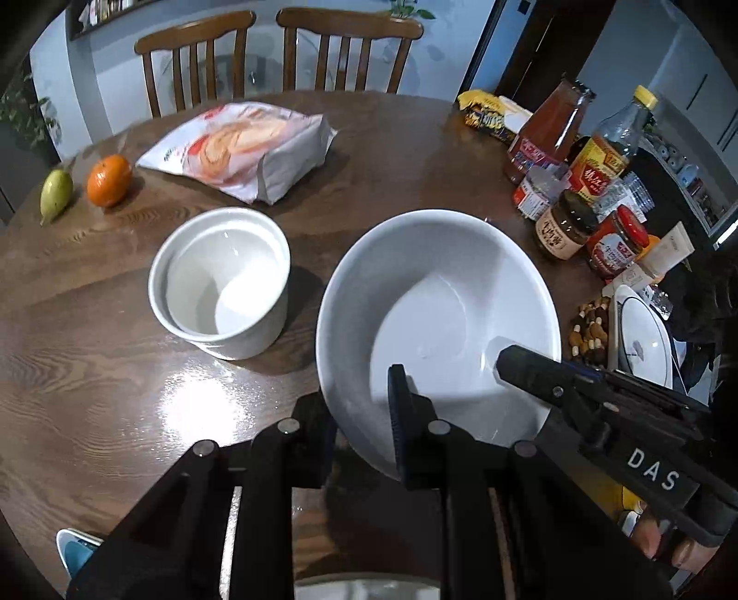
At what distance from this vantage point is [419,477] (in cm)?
6.6

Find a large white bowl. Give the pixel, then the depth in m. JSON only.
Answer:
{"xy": [433, 300], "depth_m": 0.150}

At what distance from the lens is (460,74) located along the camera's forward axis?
1042 mm

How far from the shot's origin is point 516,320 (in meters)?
0.136

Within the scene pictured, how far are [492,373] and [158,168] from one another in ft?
1.200

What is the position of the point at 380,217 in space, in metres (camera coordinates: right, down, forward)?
(0.009, -0.080, 0.258)

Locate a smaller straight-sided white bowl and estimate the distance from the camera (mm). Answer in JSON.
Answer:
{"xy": [221, 281], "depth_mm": 184}

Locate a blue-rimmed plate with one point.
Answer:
(641, 336)

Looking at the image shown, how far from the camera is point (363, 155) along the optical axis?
0.300m

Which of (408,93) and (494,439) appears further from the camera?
(408,93)

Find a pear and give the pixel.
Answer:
[55, 194]

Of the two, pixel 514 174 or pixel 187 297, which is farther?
pixel 514 174

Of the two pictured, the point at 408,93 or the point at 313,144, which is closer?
the point at 313,144

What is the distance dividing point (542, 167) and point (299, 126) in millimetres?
296

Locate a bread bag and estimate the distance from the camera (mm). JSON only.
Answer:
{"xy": [240, 147], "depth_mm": 195}

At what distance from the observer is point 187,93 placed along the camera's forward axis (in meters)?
0.665

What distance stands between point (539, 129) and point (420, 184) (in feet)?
0.601

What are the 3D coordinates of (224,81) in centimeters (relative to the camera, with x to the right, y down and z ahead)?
(-60.4, -91.3, 78.5)

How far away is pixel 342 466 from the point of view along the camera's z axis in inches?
6.21

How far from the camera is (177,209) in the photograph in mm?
222

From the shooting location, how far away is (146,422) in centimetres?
13.9

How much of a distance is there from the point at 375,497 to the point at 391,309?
123 mm
